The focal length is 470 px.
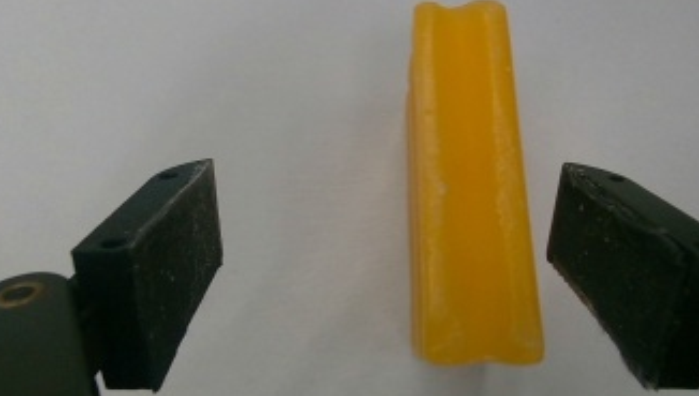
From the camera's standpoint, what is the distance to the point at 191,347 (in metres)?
0.187

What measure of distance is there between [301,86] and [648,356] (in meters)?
0.179

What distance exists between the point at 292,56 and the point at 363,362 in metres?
0.143

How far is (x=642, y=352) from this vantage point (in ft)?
0.256

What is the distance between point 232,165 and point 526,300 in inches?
5.47

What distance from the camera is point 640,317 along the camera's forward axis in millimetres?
78

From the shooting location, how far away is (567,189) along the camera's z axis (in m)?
0.098

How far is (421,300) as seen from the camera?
0.429 feet

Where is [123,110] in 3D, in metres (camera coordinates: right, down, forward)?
(-0.108, -0.042, 0.223)

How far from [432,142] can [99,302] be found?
0.094 metres

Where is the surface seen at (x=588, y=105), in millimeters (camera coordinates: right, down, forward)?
(107, -41, 205)

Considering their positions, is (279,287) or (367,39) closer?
(279,287)

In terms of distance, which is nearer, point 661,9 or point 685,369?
point 685,369

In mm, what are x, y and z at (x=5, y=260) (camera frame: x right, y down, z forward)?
(-152, 27, 205)

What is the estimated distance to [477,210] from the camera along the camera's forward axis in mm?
128

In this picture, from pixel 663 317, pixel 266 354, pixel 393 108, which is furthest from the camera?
pixel 393 108

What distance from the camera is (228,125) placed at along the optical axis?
0.710ft

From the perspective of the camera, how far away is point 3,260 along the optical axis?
0.206 metres

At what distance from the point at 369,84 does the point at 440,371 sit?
0.128 metres

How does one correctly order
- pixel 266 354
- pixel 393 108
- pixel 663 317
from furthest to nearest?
pixel 393 108 > pixel 266 354 > pixel 663 317

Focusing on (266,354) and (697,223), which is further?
(266,354)

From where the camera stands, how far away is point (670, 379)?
0.075m

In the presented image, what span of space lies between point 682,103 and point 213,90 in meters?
0.213
